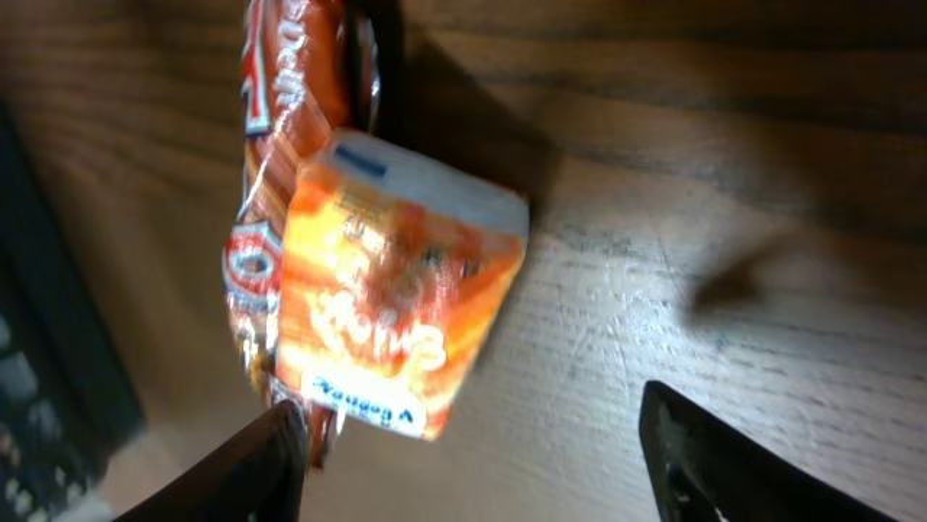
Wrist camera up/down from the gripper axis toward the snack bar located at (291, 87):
up
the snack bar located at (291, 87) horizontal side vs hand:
left
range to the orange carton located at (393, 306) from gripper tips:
2.9cm
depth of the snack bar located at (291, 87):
10.5cm
